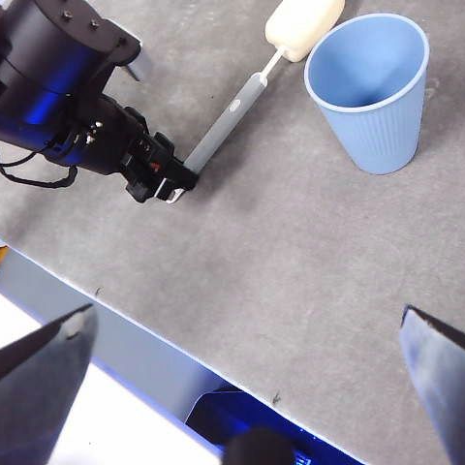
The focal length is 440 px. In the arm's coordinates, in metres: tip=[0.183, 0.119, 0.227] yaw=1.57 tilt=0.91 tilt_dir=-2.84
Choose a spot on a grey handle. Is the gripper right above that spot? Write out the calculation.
Grey handle: at (256, 84)
Spot straight below the gripper: (354, 401)
Gap right in the picture ≈ -0.062 m
Gap up in the picture ≈ 0.293 m
Picture right, in the arm's axes = (cos(yaw), sin(yaw)) = (cos(1.57), sin(1.57)) = (0.001, 1.000)
Picture up, in the arm's axes = (-sin(yaw), cos(yaw)) = (-1.000, 0.001)
Move = gap right × picture right + gap up × picture up = -0.062 × (0.001, 1.000) + 0.293 × (-1.000, 0.001) = (-0.293, -0.062) m
New position = tip + move = (0.183, 0.119) + (-0.293, -0.062) = (-0.110, 0.057) m
Length of the move = √((-0.293)² + (-0.062)²) = 0.299 m
Lined up (within 0.02 m)? 0.299 ≥ 0.02, so no
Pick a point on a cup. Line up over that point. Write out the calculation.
Cup: at (365, 72)
Spot straight below the gripper: (354, 401)
Gap right in the picture ≈ 0.042 m
Gap up in the picture ≈ 0.237 m
Picture right, in the arm's axes = (cos(yaw), sin(yaw)) = (cos(1.57), sin(1.57)) = (0.001, 1.000)
Picture up, in the arm's axes = (-sin(yaw), cos(yaw)) = (-1.000, 0.001)
Move = gap right × picture right + gap up × picture up = 0.042 × (0.001, 1.000) + 0.237 × (-1.000, 0.001) = (-0.237, 0.042) m
New position = tip + move = (0.183, 0.119) + (-0.237, 0.042) = (-0.054, 0.161) m
Length of the move = √((-0.237)² + 0.042²) = 0.241 m
Lined up before moving (within 0.02 m)? 0.241 ≥ 0.02, so no
